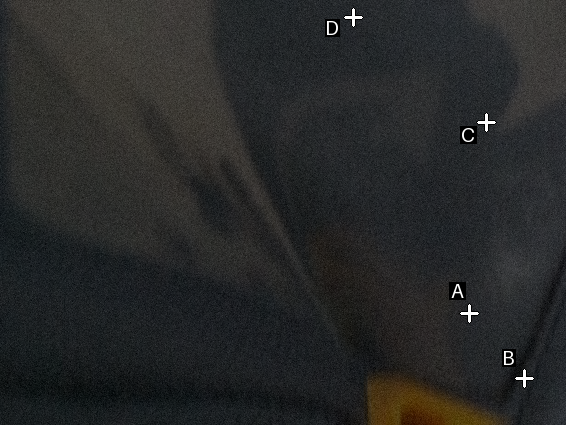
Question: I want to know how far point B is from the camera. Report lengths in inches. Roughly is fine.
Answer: The depth is 5 in.

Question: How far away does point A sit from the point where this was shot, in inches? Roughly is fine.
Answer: 5 in.

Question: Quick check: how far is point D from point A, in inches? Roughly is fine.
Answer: Roughly 2 in in a straight line.

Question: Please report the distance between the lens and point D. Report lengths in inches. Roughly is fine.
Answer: Roughly 4 in from the viewpoint.

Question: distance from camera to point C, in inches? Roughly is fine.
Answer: It's 5 in away.

